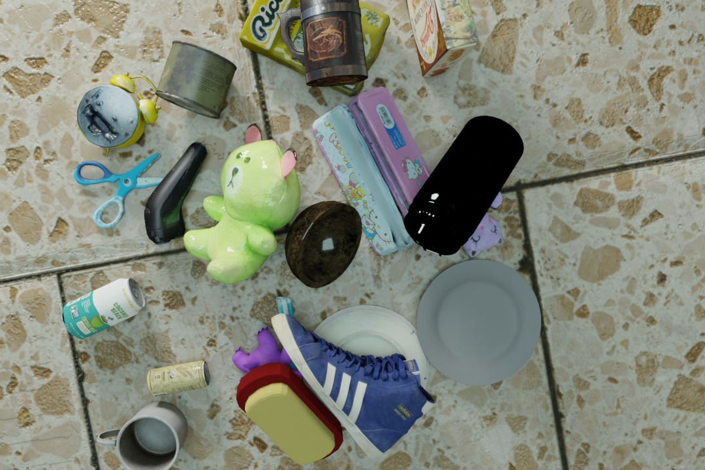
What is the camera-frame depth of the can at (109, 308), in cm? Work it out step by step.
Edge pixels: (65, 325), (142, 290)
True span parallel to the image plane ~ 11.7 cm
Apparent span = sqrt((142 - 65)**2 + (325 - 290)**2) = 85 px
Focal length ~ 600 px
Depth = focal length * true span / apparent span = 600 * 11.7 / 85 = 82.6 cm
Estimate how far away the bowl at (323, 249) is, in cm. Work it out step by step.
Edge pixels: (323, 201), (323, 286)
True span parallel to the image plane ~ 11.5 cm
Apparent span = 286 - 201 = 85 px
Depth = focal length * true span / apparent span = 600 * 11.5 / 85 = 81.2 cm
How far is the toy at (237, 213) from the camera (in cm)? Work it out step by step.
Edge pixels: (288, 149), (215, 280)
True span parallel to the image plane ~ 20.0 cm
Apparent span = sqrt((288 - 215)**2 + (280 - 149)**2) = 150 px
Depth = focal length * true span / apparent span = 600 * 20.0 / 150 = 80.0 cm
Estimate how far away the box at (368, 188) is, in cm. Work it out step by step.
Edge pixels: (326, 112), (398, 250)
True span parallel to the image plane ~ 21.8 cm
Apparent span = sqrt((398 - 326)**2 + (250 - 112)**2) = 156 px
Depth = focal length * true span / apparent span = 600 * 21.8 / 156 = 83.8 cm
